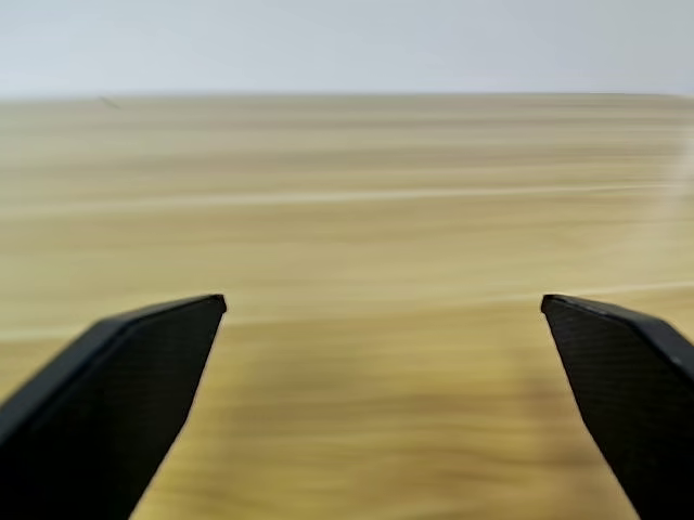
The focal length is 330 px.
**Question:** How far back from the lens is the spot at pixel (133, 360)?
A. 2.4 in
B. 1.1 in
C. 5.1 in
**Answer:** A. 2.4 in

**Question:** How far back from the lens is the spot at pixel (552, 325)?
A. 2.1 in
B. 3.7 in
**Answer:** B. 3.7 in

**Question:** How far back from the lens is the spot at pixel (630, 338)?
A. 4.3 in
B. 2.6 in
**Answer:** B. 2.6 in

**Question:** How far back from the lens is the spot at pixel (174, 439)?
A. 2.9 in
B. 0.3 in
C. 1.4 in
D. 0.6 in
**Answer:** A. 2.9 in

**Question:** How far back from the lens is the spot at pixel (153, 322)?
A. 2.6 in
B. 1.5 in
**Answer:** A. 2.6 in

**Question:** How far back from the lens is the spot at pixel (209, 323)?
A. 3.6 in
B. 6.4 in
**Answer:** A. 3.6 in

